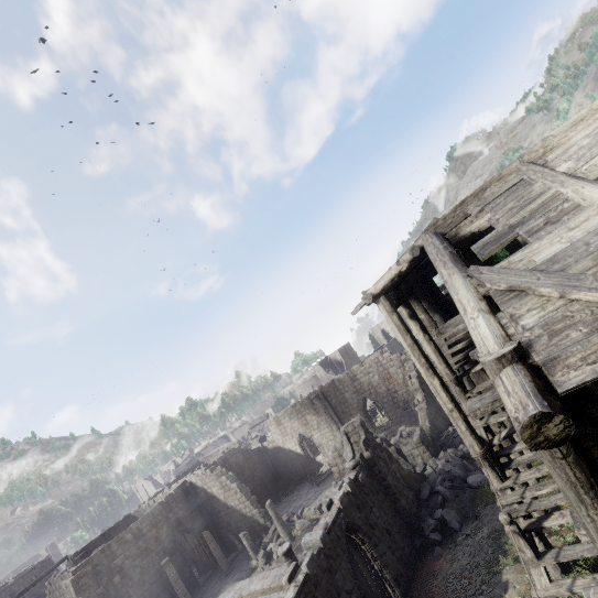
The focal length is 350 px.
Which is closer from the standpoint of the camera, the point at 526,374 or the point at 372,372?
the point at 526,374

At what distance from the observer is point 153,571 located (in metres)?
23.9

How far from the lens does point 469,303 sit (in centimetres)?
622

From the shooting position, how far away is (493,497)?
14.3m

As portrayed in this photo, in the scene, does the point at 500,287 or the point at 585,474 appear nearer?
the point at 585,474

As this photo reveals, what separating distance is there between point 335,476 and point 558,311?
70.7ft

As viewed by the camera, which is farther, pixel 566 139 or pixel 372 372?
pixel 372 372

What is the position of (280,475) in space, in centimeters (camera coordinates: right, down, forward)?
(-200, 1902, 3689)

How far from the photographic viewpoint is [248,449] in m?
36.2

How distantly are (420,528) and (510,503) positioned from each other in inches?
289

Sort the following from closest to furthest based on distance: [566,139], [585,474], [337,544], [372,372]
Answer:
[585,474], [566,139], [337,544], [372,372]

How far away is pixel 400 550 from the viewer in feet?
44.6

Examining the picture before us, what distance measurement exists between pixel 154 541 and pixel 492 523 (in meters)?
23.6

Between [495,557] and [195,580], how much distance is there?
23.6 meters

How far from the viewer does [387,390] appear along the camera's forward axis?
3060 centimetres

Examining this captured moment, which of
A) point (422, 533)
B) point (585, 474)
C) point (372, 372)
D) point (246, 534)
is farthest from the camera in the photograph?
point (372, 372)

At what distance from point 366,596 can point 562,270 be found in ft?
40.1

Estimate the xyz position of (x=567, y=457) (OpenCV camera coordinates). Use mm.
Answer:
(3409, 2027, 4378)

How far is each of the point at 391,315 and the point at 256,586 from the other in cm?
1951

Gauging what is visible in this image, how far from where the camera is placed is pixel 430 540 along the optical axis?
45.9ft

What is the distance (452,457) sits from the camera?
18746mm

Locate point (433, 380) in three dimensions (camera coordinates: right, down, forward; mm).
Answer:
(3815, 2351, 9901)

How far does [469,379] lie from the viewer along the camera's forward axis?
539 inches
